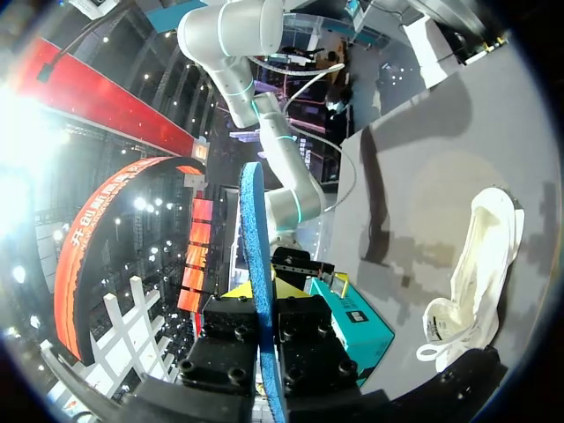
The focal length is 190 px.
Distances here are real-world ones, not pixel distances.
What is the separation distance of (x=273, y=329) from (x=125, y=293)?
20.276 feet

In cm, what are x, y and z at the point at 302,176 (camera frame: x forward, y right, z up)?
(46.6, 6.9, 8.7)

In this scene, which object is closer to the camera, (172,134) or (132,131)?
(132,131)

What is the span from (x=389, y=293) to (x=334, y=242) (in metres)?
0.47

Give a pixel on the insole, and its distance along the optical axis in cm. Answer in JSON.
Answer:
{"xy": [256, 256], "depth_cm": 7.8}

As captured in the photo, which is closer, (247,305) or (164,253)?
(247,305)

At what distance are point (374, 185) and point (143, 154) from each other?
6.01 metres

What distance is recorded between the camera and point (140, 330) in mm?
3600

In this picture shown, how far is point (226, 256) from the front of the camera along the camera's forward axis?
6743mm

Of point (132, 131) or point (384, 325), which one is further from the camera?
point (132, 131)

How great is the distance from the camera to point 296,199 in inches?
18.02

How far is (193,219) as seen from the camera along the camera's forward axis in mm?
6560

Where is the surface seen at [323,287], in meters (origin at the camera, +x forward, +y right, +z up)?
(0.585, 0.165, -0.262)

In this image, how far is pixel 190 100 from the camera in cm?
582.0

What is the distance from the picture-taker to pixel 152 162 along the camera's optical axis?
4195 millimetres

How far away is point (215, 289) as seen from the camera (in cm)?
664.6

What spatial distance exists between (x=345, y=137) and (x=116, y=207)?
492.1 cm

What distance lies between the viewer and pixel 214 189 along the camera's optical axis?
665.9 cm
